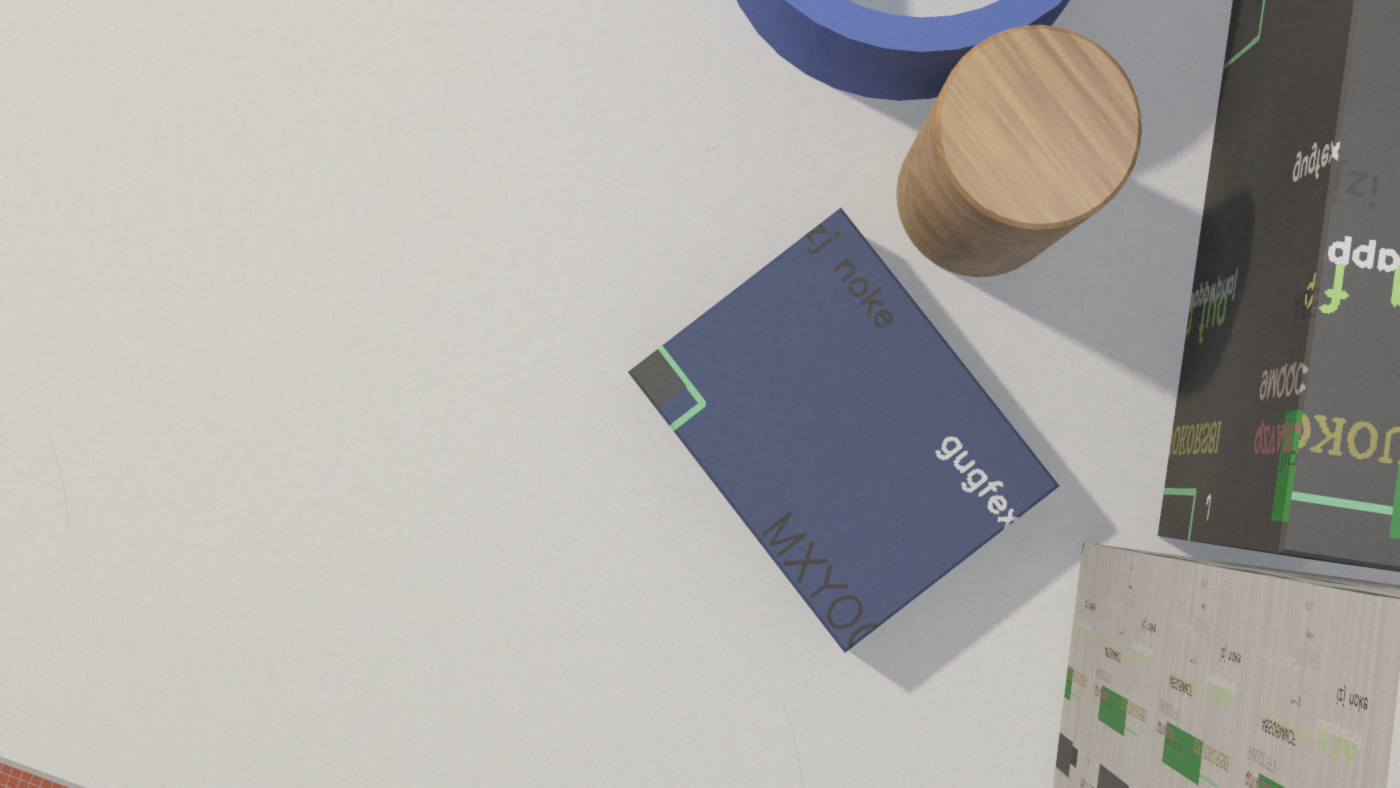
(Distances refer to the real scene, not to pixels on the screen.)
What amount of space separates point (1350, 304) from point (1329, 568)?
11.1 centimetres

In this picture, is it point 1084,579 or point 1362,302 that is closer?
point 1362,302

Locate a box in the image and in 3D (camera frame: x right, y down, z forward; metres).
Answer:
(843, 429), at (0.033, 0.008, 0.392)

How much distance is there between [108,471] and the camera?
416 millimetres

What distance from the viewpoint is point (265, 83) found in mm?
420

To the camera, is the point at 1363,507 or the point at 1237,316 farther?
the point at 1237,316

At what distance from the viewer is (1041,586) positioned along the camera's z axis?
1.347ft

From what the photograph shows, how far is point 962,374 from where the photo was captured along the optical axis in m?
0.392

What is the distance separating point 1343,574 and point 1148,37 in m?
0.138

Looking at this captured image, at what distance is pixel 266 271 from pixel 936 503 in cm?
17.1

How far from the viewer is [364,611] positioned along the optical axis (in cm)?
41.3

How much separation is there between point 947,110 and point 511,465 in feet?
0.470

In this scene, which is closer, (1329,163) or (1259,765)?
(1259,765)

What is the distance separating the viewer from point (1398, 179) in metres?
0.321

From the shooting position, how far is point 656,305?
1.364 ft

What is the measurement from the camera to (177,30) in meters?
0.421

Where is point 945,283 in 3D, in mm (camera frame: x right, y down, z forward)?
(59, -27, 415)

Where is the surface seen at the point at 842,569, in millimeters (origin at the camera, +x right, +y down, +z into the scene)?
(32, 40, 390)
